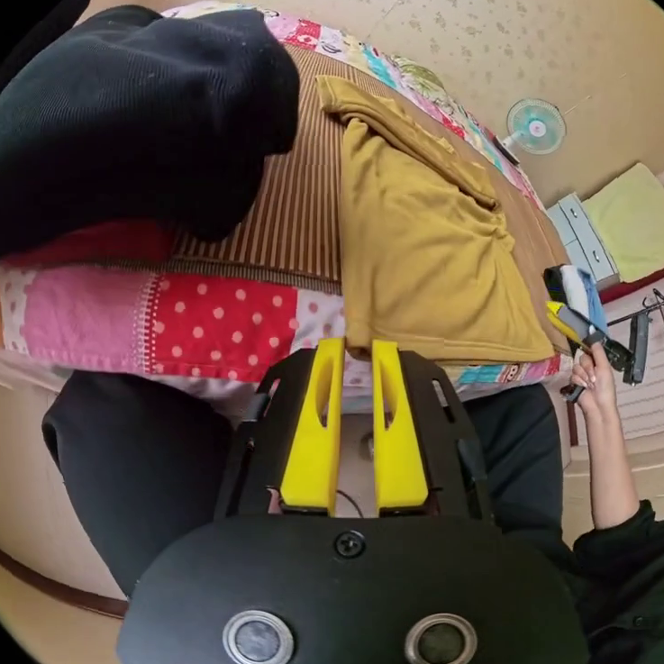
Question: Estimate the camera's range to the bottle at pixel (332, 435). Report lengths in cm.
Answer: Bottle not found.

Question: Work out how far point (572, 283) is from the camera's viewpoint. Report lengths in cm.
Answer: 66.6

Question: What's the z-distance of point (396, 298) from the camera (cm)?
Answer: 29.8

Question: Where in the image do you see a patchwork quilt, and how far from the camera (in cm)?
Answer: (195, 320), 20.8 centimetres

